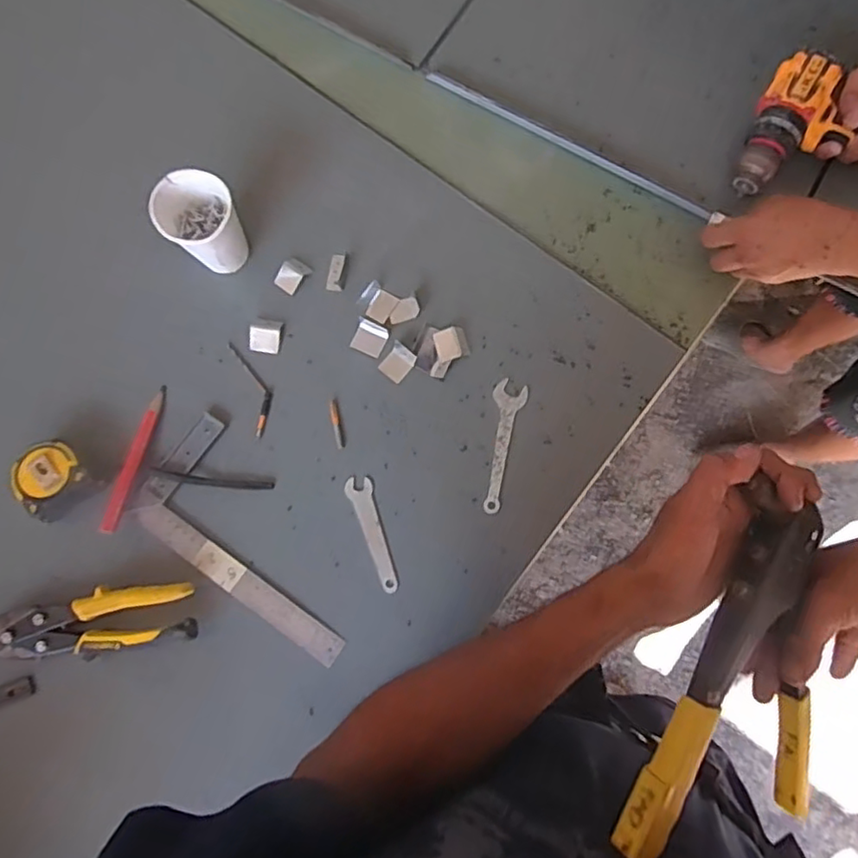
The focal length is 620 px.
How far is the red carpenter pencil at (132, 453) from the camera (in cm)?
61.1
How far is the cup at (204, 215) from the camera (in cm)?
62.3
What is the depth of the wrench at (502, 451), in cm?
61.9
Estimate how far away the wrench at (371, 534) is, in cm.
60.3
